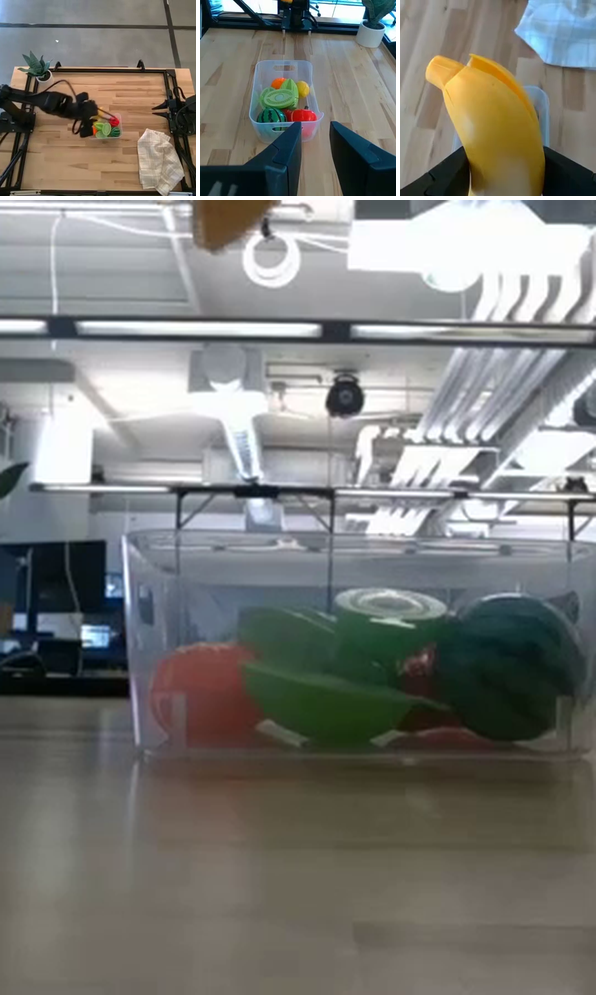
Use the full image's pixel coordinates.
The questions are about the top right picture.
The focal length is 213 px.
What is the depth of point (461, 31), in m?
0.464
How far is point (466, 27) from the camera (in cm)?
46.8
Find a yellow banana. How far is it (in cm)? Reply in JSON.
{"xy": [493, 140], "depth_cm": 8.5}
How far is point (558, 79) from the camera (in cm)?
41.2
